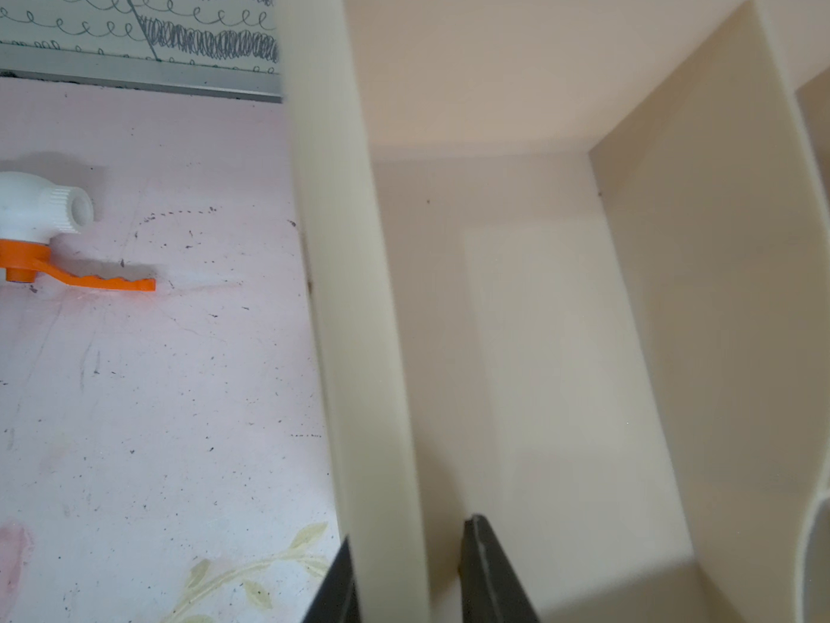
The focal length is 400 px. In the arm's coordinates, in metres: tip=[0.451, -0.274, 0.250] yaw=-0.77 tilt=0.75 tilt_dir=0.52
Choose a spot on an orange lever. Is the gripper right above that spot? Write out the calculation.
Orange lever: pixel (24, 257)
Spot straight below the gripper: (345, 459)
Offset right in the image ≈ -0.217 m
Offset up in the image ≈ 0.125 m
Image right, in the arm's axes = (cos(yaw), sin(yaw)) = (cos(-0.77), sin(-0.77)) = (0.718, -0.696)
Image up, in the arm's axes = (-sin(yaw), cos(yaw)) = (0.696, 0.718)
Move = offset right × image right + offset up × image up = -0.217 × (0.718, -0.696) + 0.125 × (0.696, 0.718) = (-0.069, 0.241) m
New position = tip + move = (0.451, -0.274) + (-0.069, 0.241) = (0.382, -0.033) m
Length of the move = √((-0.069)² + 0.241²) = 0.251 m
Lined up (within 0.02 m)? 0.251 ≥ 0.02, so no
